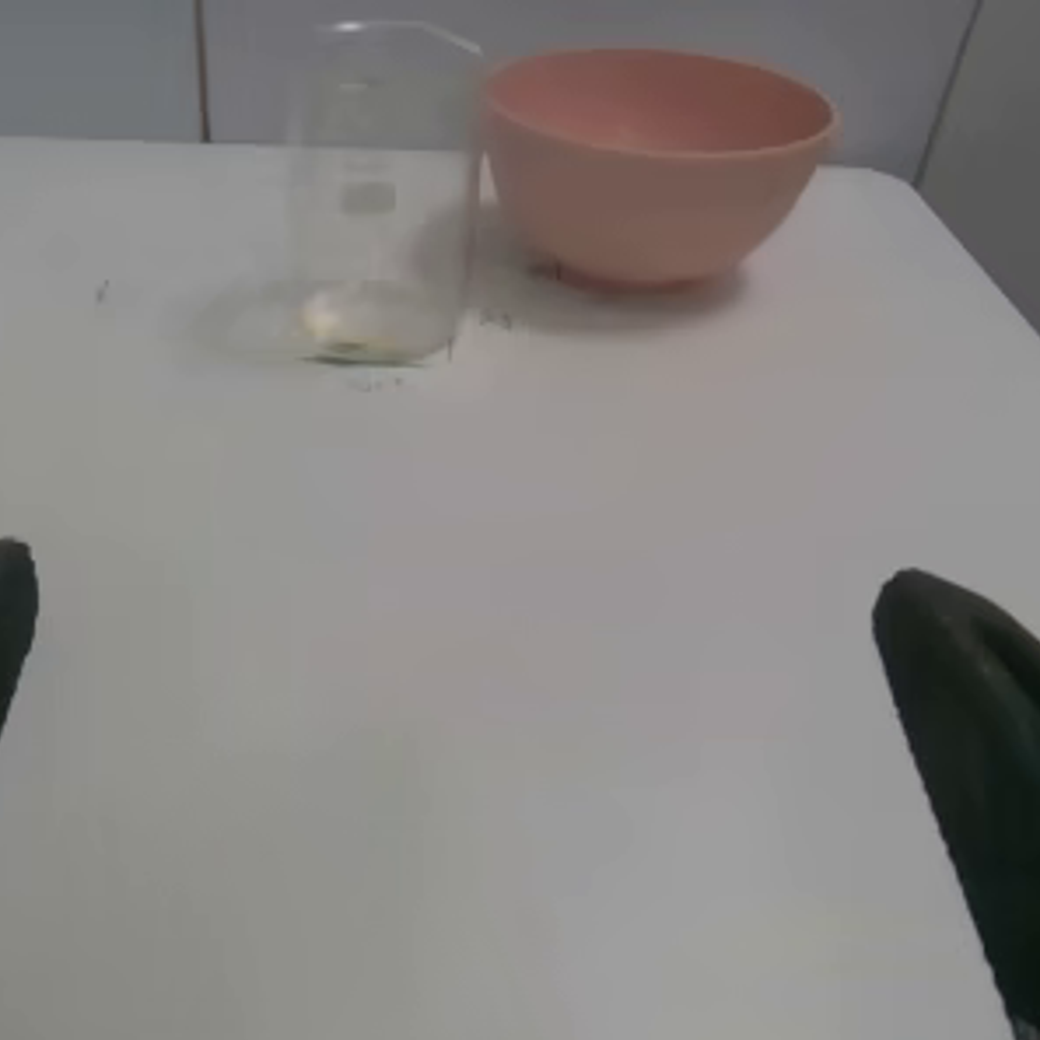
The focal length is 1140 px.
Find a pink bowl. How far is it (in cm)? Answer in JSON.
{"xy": [628, 155], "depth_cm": 42.4}
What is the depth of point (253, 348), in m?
0.457
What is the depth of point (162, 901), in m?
0.261
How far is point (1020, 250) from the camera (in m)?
0.669
